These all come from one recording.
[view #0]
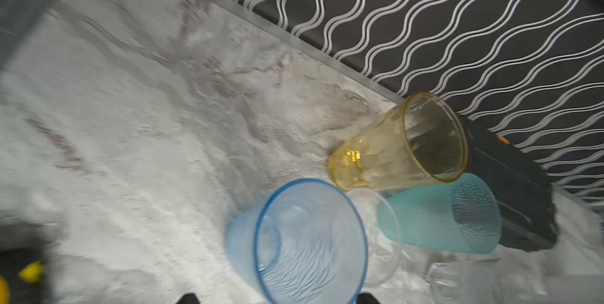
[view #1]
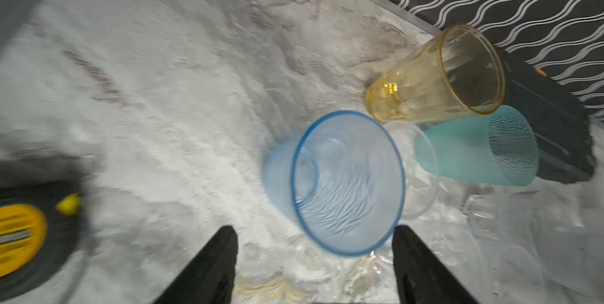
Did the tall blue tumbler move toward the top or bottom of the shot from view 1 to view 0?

bottom

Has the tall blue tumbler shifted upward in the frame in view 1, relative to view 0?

yes

